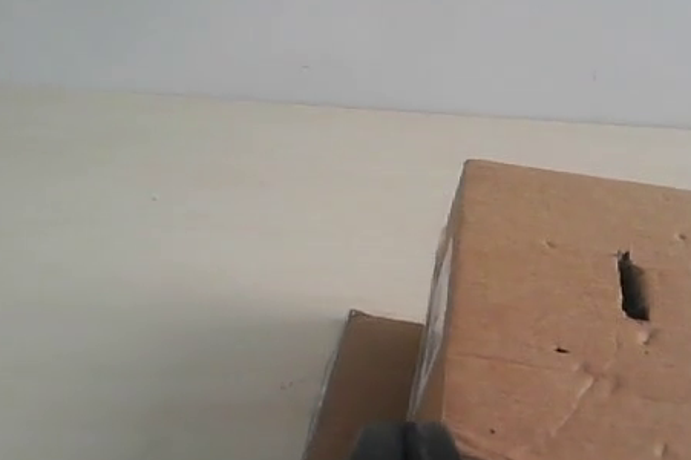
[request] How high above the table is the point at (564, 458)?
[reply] 10.6 centimeters
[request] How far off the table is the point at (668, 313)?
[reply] 10.6 centimeters
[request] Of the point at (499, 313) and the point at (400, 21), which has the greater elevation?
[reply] the point at (499, 313)
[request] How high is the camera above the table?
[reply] 26.9 centimeters
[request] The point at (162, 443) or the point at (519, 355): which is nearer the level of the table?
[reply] the point at (162, 443)
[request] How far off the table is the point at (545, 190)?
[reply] 10.6 centimeters
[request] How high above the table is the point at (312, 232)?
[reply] 0.0 centimeters
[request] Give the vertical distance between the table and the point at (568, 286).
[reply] 10.6 centimeters
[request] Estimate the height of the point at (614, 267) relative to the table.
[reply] 10.6 centimeters
